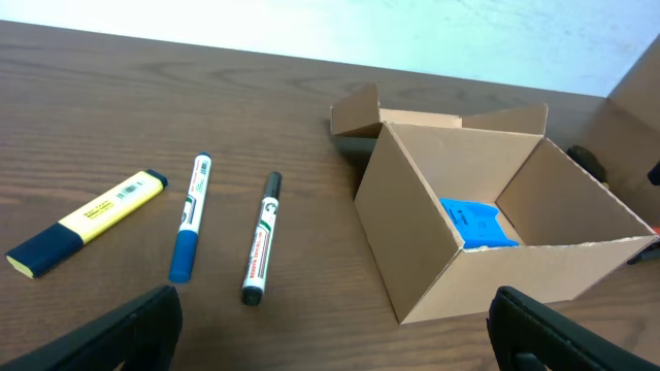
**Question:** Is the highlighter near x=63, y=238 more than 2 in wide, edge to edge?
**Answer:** No

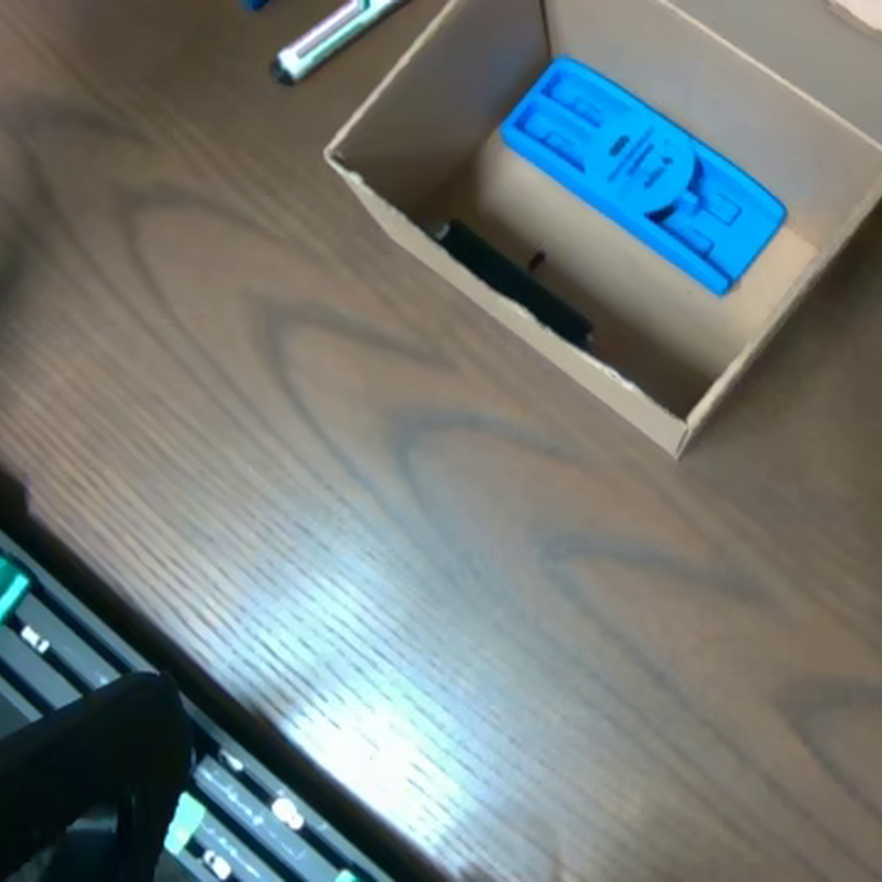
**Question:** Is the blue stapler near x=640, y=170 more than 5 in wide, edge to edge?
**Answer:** No

